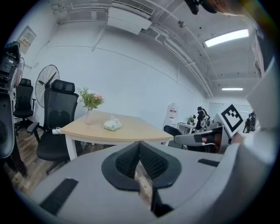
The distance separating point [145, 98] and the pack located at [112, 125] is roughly 1.28 m.
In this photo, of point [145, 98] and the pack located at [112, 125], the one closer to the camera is the pack located at [112, 125].
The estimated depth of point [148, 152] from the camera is 0.08 m.
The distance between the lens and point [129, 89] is 1.47 m.
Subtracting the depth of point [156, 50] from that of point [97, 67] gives -0.54 m.
